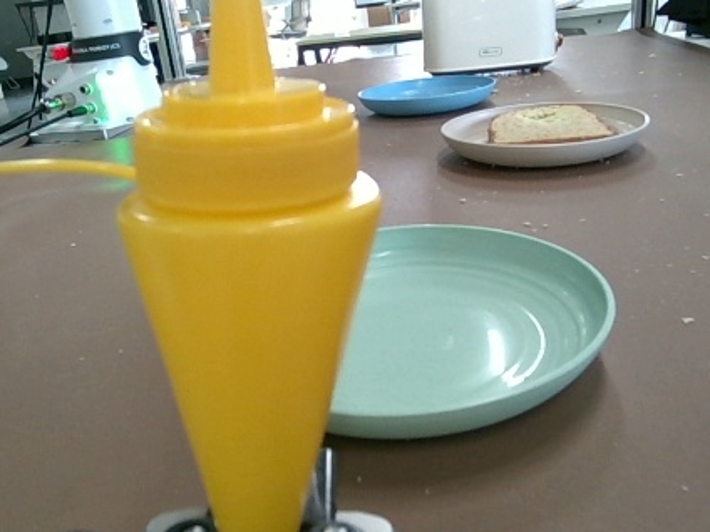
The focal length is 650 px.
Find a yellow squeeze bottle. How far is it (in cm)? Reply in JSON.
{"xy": [250, 216], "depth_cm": 9.1}
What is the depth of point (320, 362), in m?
0.105
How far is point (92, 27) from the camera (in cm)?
101.3
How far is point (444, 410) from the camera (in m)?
0.233
